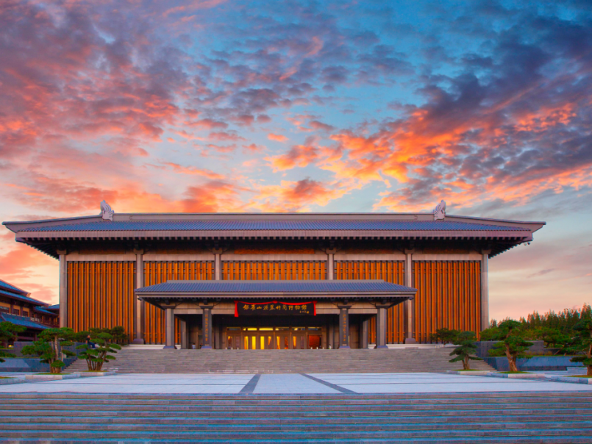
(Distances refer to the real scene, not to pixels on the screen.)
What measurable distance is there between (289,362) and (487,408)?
15.3 m

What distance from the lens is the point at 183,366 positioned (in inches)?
1020

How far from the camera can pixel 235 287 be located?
108ft

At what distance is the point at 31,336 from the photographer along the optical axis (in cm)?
6336

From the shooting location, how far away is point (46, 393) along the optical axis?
12060 millimetres

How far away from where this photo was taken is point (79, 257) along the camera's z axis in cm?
3702

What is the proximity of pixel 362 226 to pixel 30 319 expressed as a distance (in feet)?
151

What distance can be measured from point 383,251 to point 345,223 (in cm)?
368

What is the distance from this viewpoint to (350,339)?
121ft

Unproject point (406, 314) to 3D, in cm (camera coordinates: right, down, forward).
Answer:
(741, 628, 3737)

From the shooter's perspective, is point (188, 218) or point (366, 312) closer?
point (366, 312)

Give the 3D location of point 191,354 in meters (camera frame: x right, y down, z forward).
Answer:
(-5.18, 6.59, 27.15)

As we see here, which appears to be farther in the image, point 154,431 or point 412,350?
point 412,350

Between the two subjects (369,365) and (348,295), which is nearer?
(369,365)

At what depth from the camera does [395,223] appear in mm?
40585

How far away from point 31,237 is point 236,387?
2538 centimetres

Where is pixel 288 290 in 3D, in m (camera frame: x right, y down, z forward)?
(-0.43, 3.98, 31.75)

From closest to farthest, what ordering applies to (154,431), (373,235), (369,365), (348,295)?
(154,431) → (369,365) → (348,295) → (373,235)

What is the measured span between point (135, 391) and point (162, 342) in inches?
947

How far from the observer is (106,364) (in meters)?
26.3

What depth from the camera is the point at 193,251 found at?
1475 inches

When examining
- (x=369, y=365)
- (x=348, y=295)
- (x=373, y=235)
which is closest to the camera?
(x=369, y=365)

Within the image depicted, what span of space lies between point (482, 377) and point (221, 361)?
11879 millimetres
